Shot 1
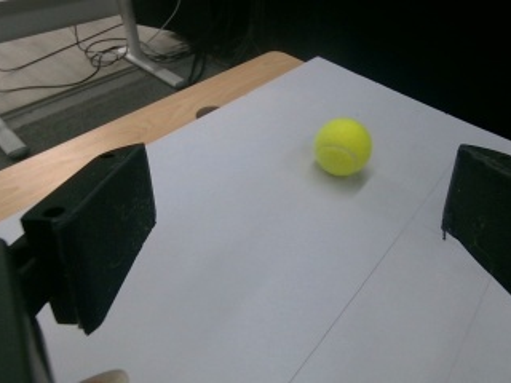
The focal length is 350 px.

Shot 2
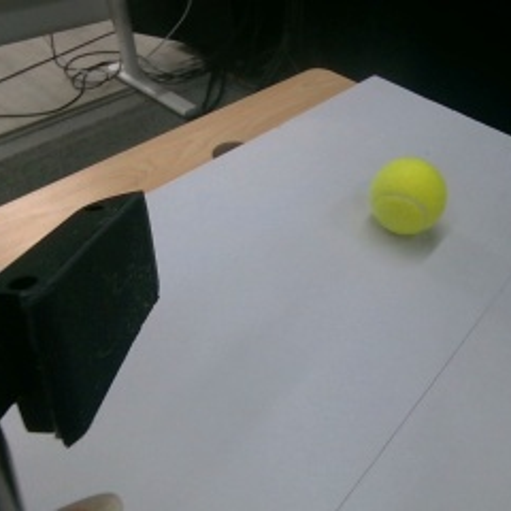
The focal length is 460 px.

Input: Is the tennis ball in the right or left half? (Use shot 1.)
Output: right
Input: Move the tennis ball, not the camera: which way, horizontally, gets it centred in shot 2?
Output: left
